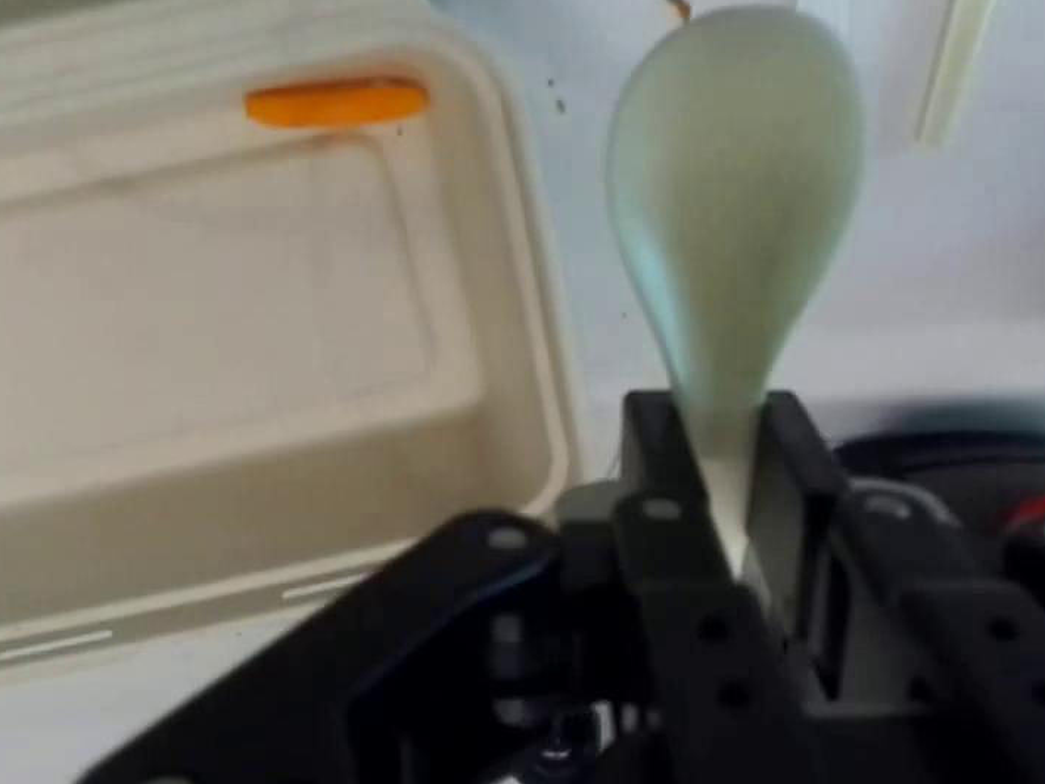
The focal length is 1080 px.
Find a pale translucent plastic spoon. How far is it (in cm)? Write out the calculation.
Location: (733, 155)
Opposite edges: (664, 356), (787, 10)
Size in pixels = √((787 − 664)² + (356 − 10)²) = 367 px
Physical size ≈ 5.8 cm
Distance from the camera = focal length × physical size ÷ size in pixels = 1080 × 5.8 ÷ 367 = 17.1 cm
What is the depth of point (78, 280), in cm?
30.2
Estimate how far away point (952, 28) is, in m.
0.290
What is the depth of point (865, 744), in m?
0.092
